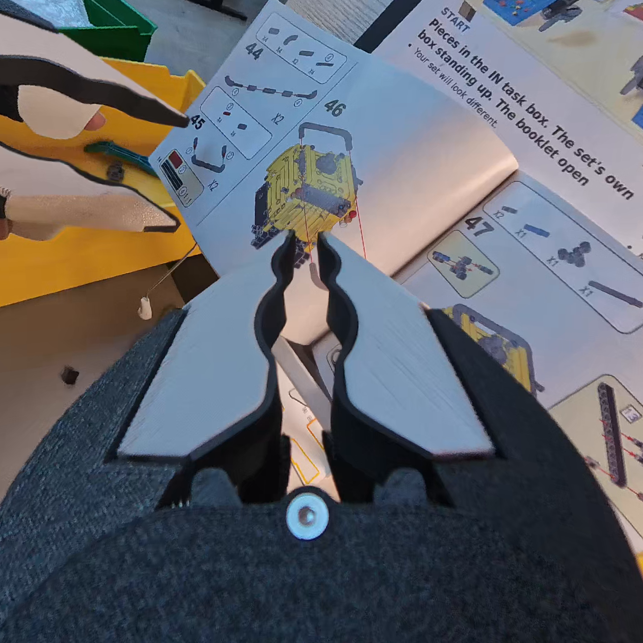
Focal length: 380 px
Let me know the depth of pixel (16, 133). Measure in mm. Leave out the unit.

346

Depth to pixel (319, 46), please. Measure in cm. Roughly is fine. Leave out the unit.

18

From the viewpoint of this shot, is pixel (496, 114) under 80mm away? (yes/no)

no

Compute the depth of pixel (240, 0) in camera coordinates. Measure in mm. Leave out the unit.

3016

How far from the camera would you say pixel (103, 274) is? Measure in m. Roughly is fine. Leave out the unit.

0.33

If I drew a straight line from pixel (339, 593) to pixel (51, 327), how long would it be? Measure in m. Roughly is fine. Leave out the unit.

0.33

